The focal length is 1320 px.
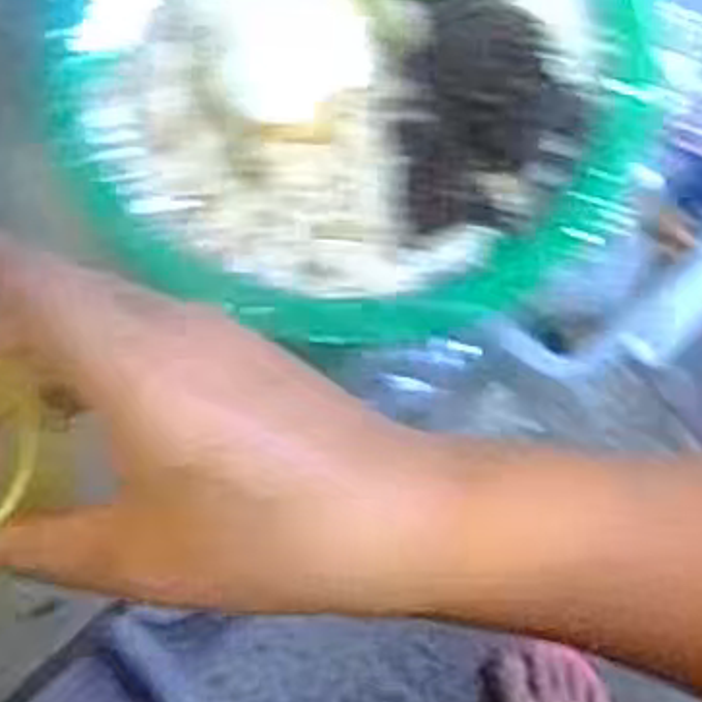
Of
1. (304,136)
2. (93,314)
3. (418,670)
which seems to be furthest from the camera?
(418,670)

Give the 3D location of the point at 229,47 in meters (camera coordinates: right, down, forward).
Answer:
(-0.051, -0.128, 0.552)

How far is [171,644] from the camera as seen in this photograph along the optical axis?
0.777 m

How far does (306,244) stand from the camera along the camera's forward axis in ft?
1.785

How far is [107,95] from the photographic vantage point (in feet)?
1.853

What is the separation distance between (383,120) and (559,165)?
0.077 metres

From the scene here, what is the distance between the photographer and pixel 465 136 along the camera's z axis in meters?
0.553

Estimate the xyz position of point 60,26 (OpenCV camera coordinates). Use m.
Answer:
(-0.125, -0.140, 0.569)

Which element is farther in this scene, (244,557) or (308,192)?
(308,192)

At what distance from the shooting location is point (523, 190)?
0.550 meters

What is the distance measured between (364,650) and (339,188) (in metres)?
0.334

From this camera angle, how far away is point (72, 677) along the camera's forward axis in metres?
0.771

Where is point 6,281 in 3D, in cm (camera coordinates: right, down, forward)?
(-8.6, -1.8, 33.8)

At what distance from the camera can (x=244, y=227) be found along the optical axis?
549 mm

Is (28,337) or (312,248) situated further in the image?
(312,248)

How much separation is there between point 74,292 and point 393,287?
0.218 meters

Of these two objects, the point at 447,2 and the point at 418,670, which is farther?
the point at 418,670

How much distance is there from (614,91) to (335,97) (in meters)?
0.117

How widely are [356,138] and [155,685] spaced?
37.8cm

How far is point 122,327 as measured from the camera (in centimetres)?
33.7

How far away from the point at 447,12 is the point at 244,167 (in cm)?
10.8

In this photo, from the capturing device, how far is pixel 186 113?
1.836 ft

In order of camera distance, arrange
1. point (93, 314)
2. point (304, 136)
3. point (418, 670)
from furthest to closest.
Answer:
point (418, 670)
point (304, 136)
point (93, 314)
